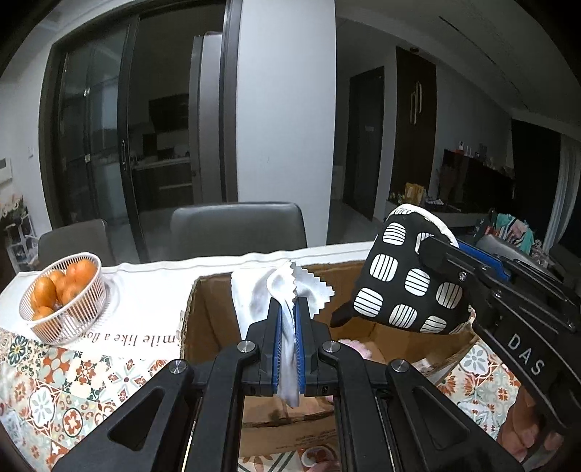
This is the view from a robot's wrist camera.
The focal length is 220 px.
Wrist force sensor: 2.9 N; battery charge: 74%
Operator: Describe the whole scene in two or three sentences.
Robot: An open cardboard box sits on a table covered with a floral cloth and a white runner, and a black gripper holds a spotted mitt above it. A white basket of orange fruit stands on the left, and grey chairs are tucked in behind the table. The room beyond has white walls, a dark-framed glass door and dark cabinets.
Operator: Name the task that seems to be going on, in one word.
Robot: Packing
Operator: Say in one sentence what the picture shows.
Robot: A hand-held gripper holds a dark mitt with white striped spots over an open cardboard box on a dining table.
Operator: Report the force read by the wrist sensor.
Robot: The wrist force sensor reads 2.9 N.
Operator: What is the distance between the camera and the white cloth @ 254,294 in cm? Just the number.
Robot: 12.0
